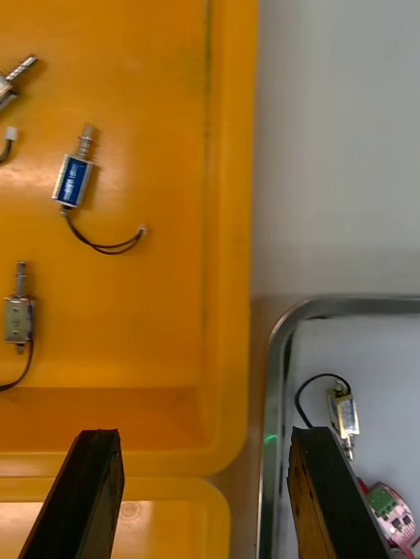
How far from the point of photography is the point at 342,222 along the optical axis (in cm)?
25.7

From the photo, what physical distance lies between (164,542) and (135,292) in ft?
0.623

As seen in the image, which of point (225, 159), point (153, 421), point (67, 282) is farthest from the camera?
point (67, 282)

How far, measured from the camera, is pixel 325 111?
0.244 meters

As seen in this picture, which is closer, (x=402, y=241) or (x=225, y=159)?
(x=225, y=159)

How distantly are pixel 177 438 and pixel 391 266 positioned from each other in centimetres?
18.1

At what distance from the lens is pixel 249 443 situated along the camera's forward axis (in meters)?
0.276

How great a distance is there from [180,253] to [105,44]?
5.50 inches

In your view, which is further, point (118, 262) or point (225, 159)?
point (118, 262)

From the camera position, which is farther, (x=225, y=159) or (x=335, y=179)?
(x=335, y=179)

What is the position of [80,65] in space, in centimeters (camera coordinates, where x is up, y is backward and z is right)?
(13.4, -22.9, -8.1)

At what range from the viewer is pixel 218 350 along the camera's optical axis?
0.649 feet

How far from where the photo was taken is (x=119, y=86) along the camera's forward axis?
9.16 inches

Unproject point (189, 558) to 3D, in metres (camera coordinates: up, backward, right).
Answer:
(-0.209, -0.290, -0.016)

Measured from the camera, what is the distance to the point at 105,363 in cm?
26.3

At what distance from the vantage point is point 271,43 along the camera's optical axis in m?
0.236

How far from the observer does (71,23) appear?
8.85 inches

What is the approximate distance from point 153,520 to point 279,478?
0.321 feet

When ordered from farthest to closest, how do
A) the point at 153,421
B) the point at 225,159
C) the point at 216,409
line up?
the point at 153,421
the point at 216,409
the point at 225,159

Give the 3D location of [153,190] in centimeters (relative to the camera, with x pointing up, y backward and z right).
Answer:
(5.8, -24.5, -3.7)

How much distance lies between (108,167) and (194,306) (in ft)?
0.352

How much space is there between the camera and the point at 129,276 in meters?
0.254

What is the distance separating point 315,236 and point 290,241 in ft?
0.058
